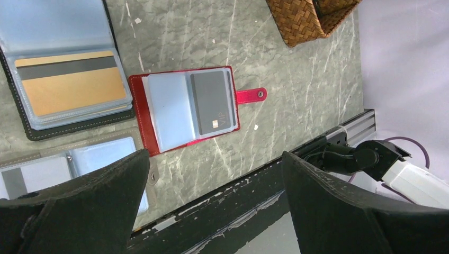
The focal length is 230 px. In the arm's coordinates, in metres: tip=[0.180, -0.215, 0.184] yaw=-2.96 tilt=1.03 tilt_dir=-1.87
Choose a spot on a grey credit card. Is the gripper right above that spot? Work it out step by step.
Grey credit card: pixel (209, 85)
Spot straight below the gripper: (136, 139)
Offset right in the image ~ 0.098 m
Offset up in the image ~ 0.075 m
Image right, in the arm's axes = (cos(yaw), sin(yaw)) = (cos(-2.96), sin(-2.96)) = (-0.984, -0.181)
Image up, in the arm's axes = (-sin(yaw), cos(yaw)) = (0.181, -0.984)
Move = offset right * image right + offset up * image up = 0.098 * (-0.984, -0.181) + 0.075 * (0.181, -0.984) = (-0.083, -0.092) m
New position = tip + move = (0.180, -0.215) + (-0.083, -0.092) = (0.097, -0.307) m
Length of the move = sqrt((-0.083)**2 + (-0.092)**2) = 0.124 m
Lined up (within 0.02 m)? 0.124 >= 0.02, so no
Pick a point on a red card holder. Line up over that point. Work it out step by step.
Red card holder: pixel (253, 95)
Spot straight below the gripper: (136, 139)
Offset right in the image ~ 0.175 m
Offset up in the image ~ 0.067 m
Image right, in the arm's axes = (cos(yaw), sin(yaw)) = (cos(-2.96), sin(-2.96)) = (-0.984, -0.181)
Image up, in the arm's axes = (-sin(yaw), cos(yaw)) = (0.181, -0.984)
Move = offset right * image right + offset up * image up = 0.175 * (-0.984, -0.181) + 0.067 * (0.181, -0.984) = (-0.160, -0.098) m
New position = tip + move = (0.180, -0.215) + (-0.160, -0.098) = (0.020, -0.313) m
Length of the move = sqrt((-0.160)**2 + (-0.098)**2) = 0.188 m
Already lined up (within 0.02 m)? 0.188 >= 0.02, so no
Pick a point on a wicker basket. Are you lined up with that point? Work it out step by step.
Wicker basket: pixel (307, 18)
Spot straight below the gripper: (136, 139)
Offset right in the image ~ 0.250 m
Offset up in the image ~ 0.194 m
Image right, in the arm's axes = (cos(yaw), sin(yaw)) = (cos(-2.96), sin(-2.96)) = (-0.984, -0.181)
Image up, in the arm's axes = (-sin(yaw), cos(yaw)) = (0.181, -0.984)
Move = offset right * image right + offset up * image up = 0.250 * (-0.984, -0.181) + 0.194 * (0.181, -0.984) = (-0.211, -0.236) m
New position = tip + move = (0.180, -0.215) + (-0.211, -0.236) = (-0.031, -0.451) m
Length of the move = sqrt((-0.211)**2 + (-0.236)**2) = 0.317 m
Lined up (within 0.02 m)? 0.317 >= 0.02, so no
